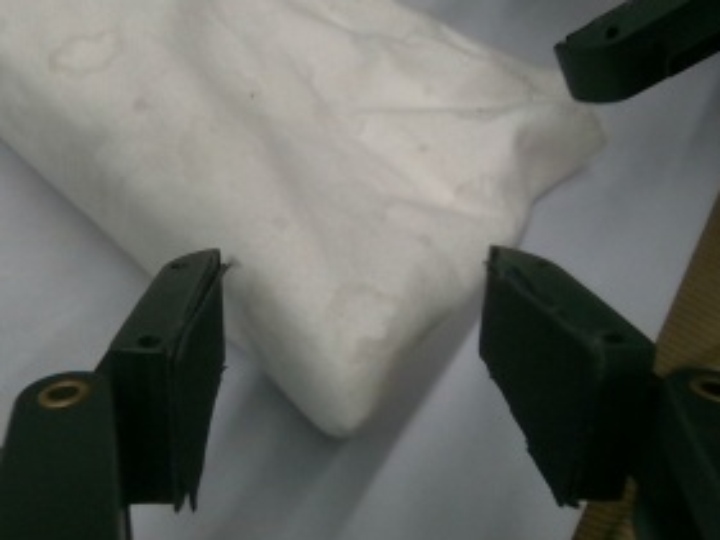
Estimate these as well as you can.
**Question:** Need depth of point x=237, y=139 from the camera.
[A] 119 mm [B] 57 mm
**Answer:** [A] 119 mm

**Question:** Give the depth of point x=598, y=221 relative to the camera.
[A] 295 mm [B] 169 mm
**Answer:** [B] 169 mm

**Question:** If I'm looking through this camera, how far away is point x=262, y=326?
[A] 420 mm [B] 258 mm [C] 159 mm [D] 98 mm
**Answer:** [D] 98 mm

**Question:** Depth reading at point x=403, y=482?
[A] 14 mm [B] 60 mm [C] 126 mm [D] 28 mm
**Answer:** [C] 126 mm

